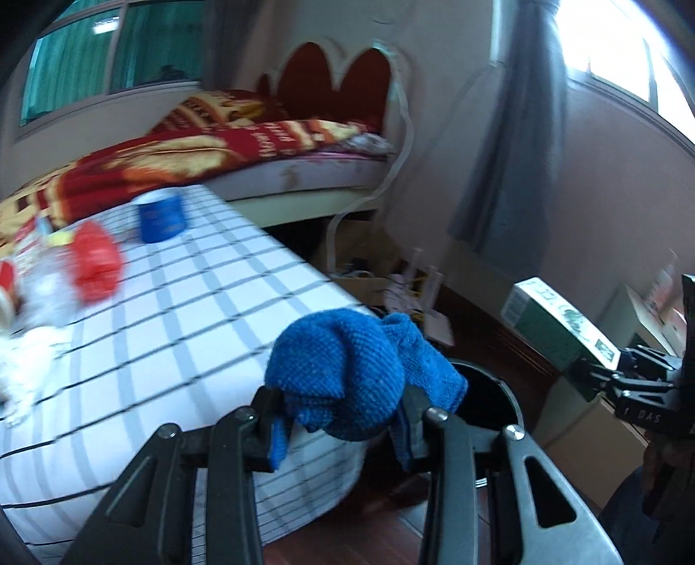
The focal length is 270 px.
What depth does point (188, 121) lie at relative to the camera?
1.053m

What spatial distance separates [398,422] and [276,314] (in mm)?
128

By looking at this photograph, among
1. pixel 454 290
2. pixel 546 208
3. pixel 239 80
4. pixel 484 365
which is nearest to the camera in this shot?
pixel 546 208

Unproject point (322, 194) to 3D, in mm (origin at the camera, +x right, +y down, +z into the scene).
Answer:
(-56, -332, 812)

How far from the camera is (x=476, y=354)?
0.790 meters

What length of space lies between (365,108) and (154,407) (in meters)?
1.149

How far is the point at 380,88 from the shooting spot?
0.790 metres

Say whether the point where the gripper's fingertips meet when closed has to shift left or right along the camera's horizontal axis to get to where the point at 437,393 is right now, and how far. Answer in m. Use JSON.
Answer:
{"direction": "right", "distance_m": 0.043}

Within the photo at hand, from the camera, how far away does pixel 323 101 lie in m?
1.033

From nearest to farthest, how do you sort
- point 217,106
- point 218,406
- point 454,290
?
1. point 218,406
2. point 454,290
3. point 217,106

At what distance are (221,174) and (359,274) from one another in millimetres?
589

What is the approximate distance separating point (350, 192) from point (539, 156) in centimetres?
63.5

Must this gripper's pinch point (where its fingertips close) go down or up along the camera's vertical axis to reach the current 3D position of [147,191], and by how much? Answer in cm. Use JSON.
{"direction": "up", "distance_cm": 26.0}

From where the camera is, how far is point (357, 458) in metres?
0.276

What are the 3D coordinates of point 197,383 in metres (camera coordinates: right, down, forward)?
(-0.082, 0.050, 0.132)

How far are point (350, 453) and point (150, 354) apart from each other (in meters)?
0.220

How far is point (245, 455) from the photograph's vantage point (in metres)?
0.062

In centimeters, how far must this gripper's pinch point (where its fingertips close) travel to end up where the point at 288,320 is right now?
6.6

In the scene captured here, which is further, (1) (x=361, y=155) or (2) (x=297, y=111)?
(2) (x=297, y=111)

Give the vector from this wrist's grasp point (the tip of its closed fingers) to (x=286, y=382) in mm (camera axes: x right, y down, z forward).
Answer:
(-18, -6, -44)

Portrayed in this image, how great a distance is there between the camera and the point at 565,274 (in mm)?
591

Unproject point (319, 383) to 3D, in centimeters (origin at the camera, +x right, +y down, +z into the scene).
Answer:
(-0.7, 2.8, 8.3)

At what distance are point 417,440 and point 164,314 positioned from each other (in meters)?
0.193

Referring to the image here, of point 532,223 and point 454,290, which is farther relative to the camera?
point 454,290

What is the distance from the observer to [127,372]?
0.126 meters

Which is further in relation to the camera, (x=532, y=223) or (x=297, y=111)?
(x=297, y=111)

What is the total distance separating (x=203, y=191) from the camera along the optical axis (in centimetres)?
44.5
